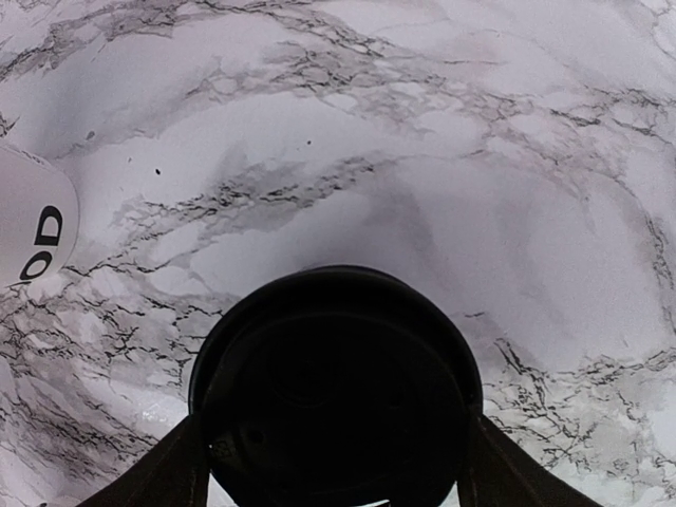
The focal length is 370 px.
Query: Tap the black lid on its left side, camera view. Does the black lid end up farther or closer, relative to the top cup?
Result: Farther.
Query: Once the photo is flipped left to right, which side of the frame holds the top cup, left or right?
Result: Right.
